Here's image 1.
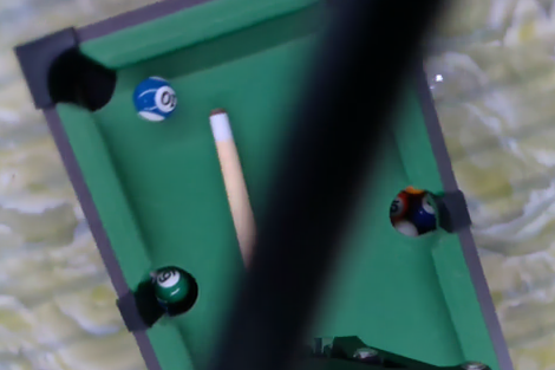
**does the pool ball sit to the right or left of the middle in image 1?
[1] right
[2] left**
[2] left

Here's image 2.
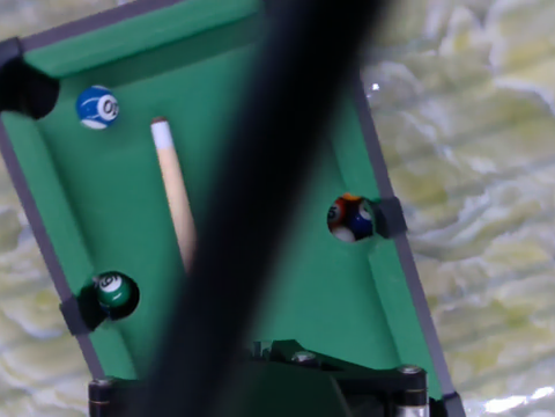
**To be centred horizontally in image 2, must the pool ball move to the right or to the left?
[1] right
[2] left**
[1] right

